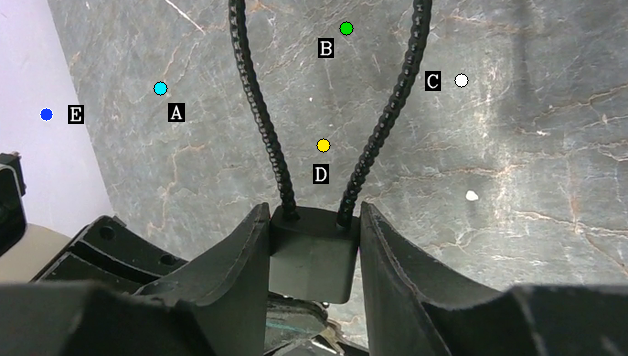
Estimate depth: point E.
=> About 66.7 cm from the camera.
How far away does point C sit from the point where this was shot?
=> It's about 21.9 cm away.
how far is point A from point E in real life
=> The distance is about 35.4 cm.
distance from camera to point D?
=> 30.6 cm.
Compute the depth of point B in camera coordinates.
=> Its depth is about 25.9 cm.
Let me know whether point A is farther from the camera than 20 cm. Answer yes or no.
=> Yes.
